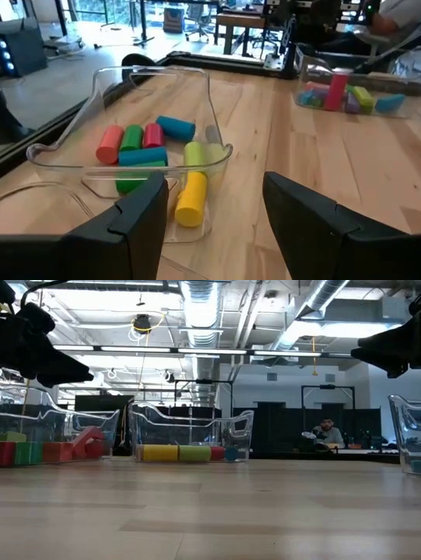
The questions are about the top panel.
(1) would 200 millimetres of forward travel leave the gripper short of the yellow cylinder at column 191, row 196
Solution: no
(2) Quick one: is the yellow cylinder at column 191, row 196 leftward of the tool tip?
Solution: yes
